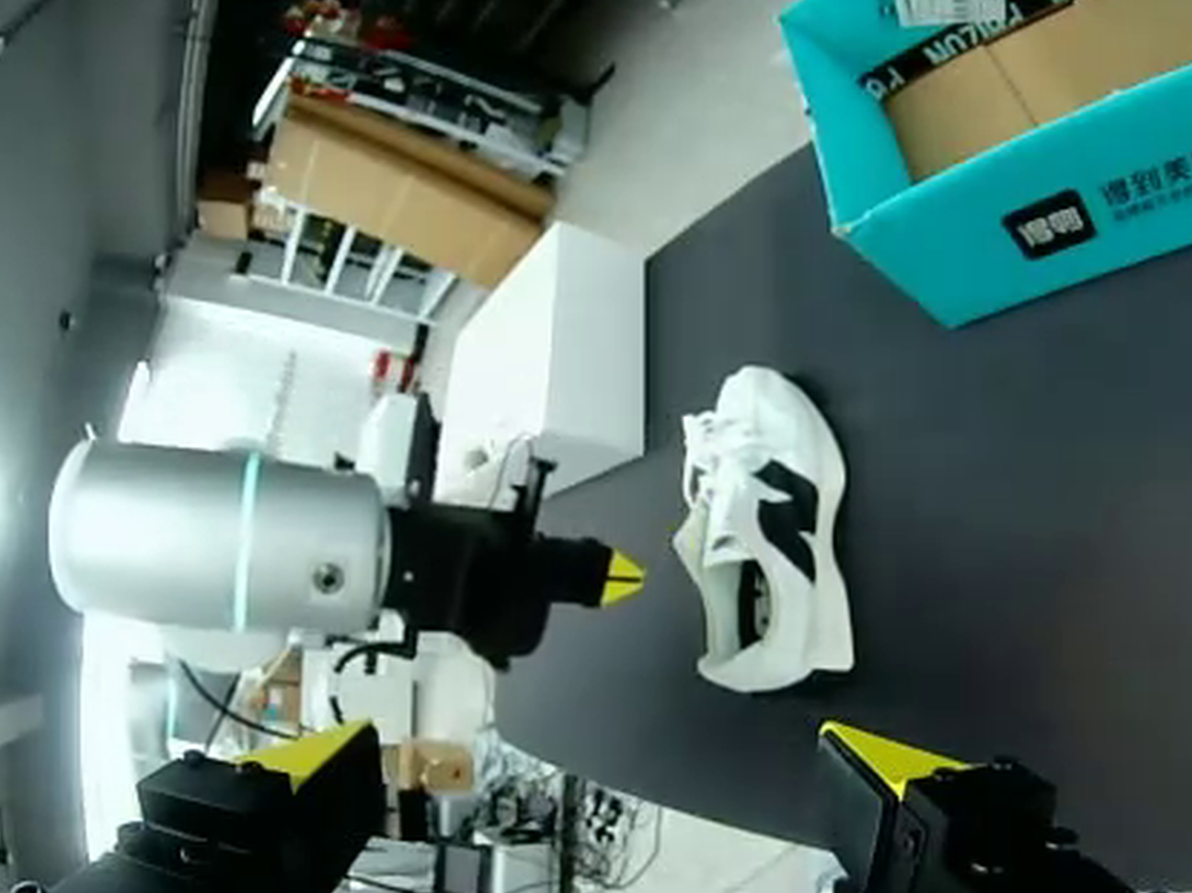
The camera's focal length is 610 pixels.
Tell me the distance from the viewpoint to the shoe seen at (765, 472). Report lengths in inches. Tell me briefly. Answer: From the lens, the shoe seen at (765, 472) is about 18.7 in away.
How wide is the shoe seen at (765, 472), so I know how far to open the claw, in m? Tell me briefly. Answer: The estimated width of the shoe seen at (765, 472) is 0.125 m.
